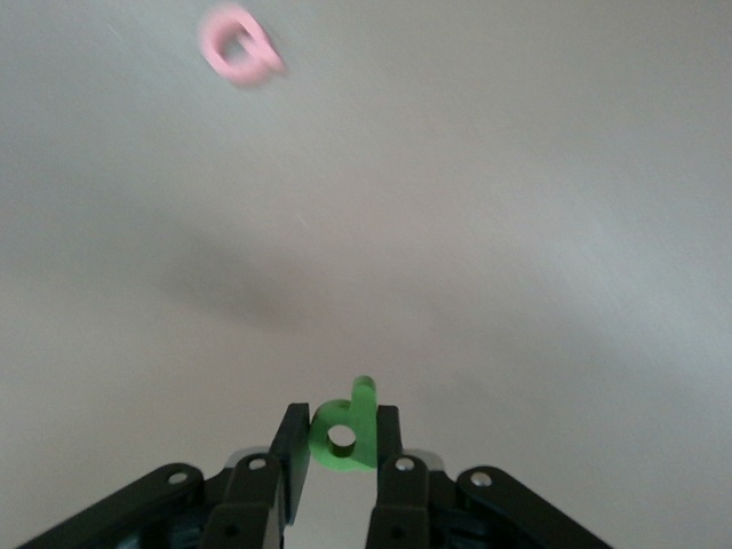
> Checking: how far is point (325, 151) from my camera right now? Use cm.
about 24cm
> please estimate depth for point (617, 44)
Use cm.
about 22cm
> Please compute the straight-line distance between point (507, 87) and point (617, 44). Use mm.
about 58mm
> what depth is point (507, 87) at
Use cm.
about 23cm
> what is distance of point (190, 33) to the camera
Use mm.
about 228mm
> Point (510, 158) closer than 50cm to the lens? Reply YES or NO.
YES
